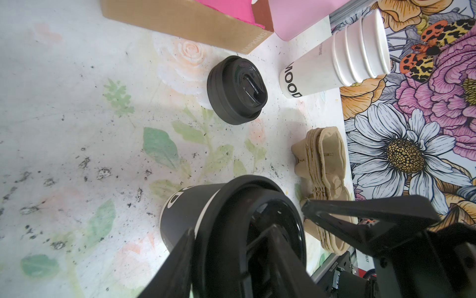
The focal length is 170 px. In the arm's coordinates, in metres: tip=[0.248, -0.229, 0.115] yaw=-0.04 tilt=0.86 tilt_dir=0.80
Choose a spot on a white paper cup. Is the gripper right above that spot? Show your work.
White paper cup: pixel (375, 44)
Spot straight below the gripper: (233, 238)
Error right in the image ≈ 0.217 m
Error up in the image ≈ 0.193 m
Image right, in the arm's axes = (cos(yaw), sin(yaw)) = (cos(-0.04), sin(-0.04)) = (0.999, -0.040)
Image up, in the arm's axes = (-sin(yaw), cos(yaw)) = (0.040, 0.999)
Move = error right * image right + error up * image up = 0.217 * (0.999, -0.040) + 0.193 * (0.040, 0.999) = (0.225, 0.184) m
Goal = tip + move = (0.248, -0.229) + (0.225, 0.184) = (0.473, -0.045) m
Distance to move = sqrt(0.225^2 + 0.184^2) = 0.291 m
Lined up (within 0.02 m)? 0.291 >= 0.02, so no
